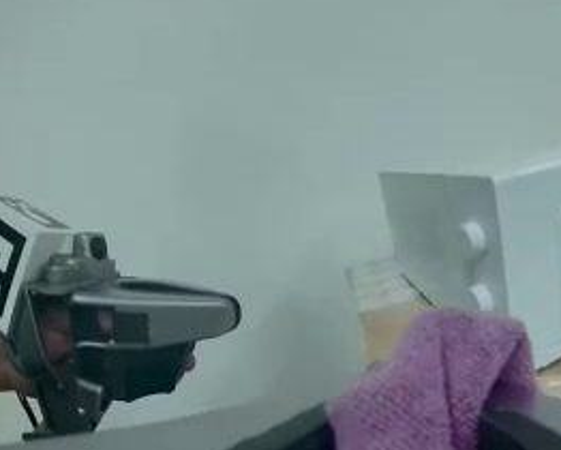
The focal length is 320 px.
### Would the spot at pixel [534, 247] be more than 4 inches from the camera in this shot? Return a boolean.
True

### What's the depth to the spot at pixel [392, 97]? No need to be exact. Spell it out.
Thirty-six inches.

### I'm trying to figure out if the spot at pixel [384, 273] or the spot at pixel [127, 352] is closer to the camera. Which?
The spot at pixel [127, 352].

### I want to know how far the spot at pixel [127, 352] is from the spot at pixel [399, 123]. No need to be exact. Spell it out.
Thirty-seven inches.

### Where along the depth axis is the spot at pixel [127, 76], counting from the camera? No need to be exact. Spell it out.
Forty inches.

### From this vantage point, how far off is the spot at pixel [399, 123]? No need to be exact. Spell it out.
Thirty-seven inches.

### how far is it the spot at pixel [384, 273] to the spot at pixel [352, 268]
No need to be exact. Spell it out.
Five inches.

